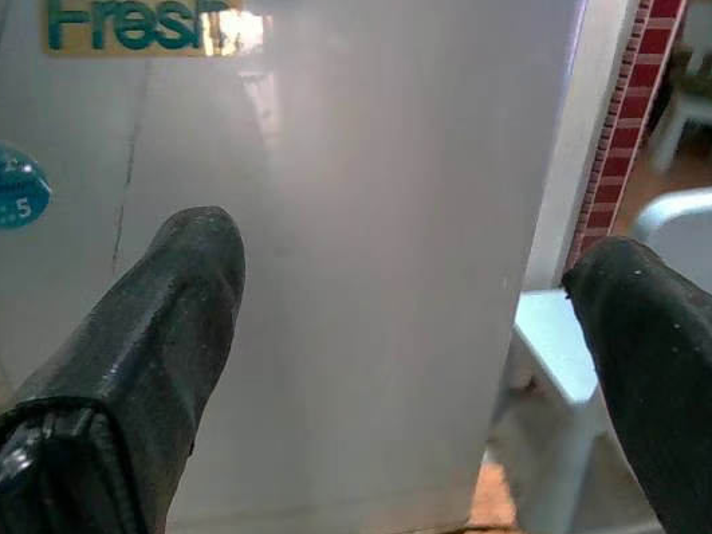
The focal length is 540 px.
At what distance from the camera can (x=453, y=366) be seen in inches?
21.21

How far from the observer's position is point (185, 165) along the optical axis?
379 millimetres

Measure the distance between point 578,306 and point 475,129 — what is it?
322 millimetres

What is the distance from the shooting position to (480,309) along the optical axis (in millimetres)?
502

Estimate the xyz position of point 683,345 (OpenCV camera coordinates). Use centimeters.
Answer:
(4.3, 1.0, 7.1)

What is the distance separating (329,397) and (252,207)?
0.22 meters

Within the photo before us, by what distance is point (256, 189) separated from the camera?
0.40m

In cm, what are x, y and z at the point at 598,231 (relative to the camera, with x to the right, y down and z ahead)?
(43.9, -6.4, 97.3)

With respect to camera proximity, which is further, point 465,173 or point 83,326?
point 465,173

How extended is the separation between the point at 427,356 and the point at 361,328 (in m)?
0.08

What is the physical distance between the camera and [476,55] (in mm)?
371

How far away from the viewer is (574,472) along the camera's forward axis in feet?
2.77

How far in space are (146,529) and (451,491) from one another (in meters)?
0.65

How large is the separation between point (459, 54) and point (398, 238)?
0.490 ft

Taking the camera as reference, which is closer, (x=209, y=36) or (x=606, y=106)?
(x=209, y=36)

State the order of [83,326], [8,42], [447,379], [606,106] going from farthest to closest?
[606,106] → [447,379] → [8,42] → [83,326]

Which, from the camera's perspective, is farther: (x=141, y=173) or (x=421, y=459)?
(x=421, y=459)

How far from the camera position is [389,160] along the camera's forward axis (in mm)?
404

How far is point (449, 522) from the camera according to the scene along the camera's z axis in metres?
0.70

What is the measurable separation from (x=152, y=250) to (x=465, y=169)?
35.7 centimetres

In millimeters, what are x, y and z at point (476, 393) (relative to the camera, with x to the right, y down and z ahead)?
(125, 131, 568)

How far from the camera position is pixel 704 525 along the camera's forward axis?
6.9cm

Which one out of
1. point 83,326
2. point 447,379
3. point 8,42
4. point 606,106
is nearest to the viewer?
point 83,326
